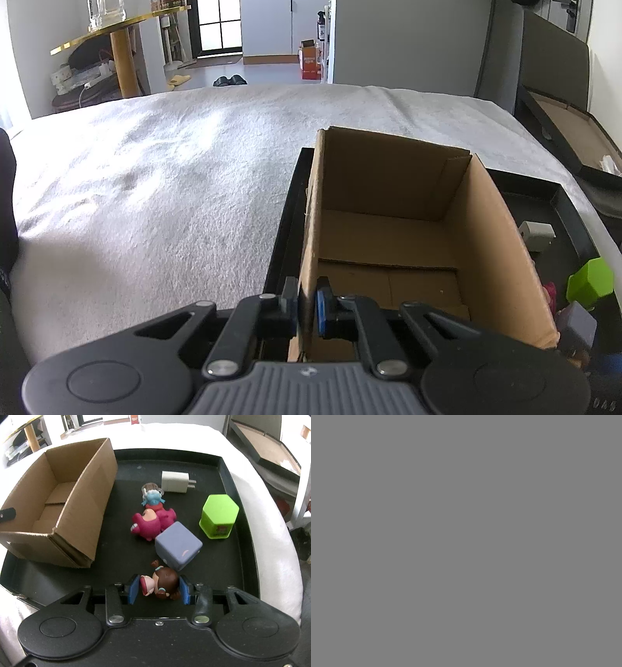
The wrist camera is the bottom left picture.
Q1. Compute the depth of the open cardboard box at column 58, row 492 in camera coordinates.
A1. 23.5 cm

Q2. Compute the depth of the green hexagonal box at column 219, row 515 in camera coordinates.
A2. 16.7 cm

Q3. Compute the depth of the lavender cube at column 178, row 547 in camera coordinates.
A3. 15.3 cm

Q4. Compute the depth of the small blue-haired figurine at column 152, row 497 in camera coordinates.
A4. 21.1 cm

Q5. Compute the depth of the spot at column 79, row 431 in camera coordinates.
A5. 177.3 cm

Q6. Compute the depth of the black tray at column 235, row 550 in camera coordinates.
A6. 19.4 cm

